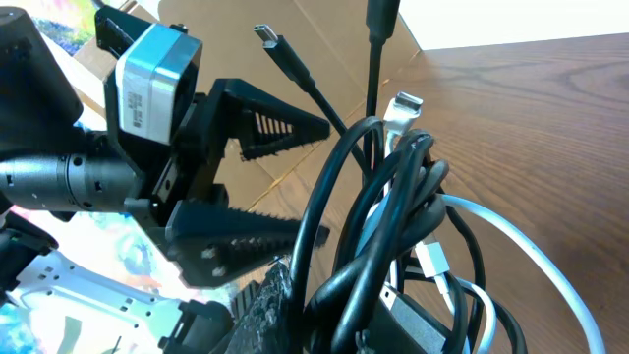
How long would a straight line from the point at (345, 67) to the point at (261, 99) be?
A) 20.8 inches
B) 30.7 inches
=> B
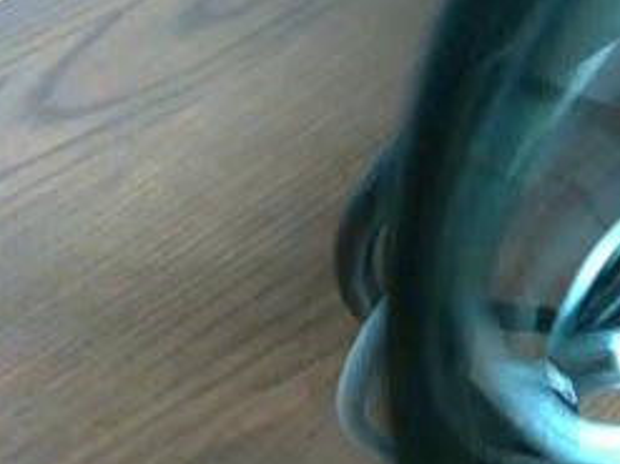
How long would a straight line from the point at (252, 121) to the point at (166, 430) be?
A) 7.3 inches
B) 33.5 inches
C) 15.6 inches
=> A
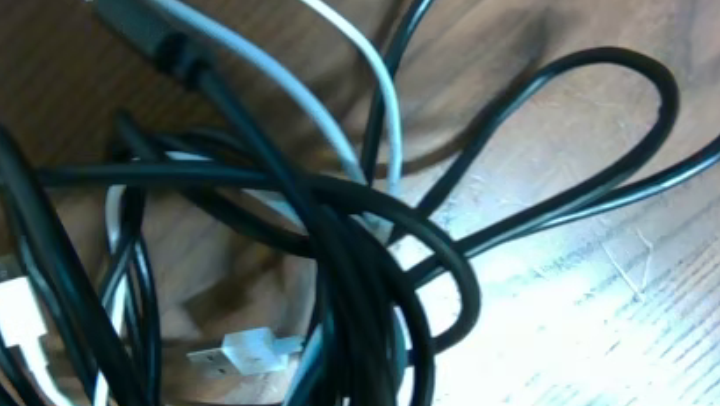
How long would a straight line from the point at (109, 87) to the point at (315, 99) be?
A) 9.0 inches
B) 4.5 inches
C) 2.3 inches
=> C
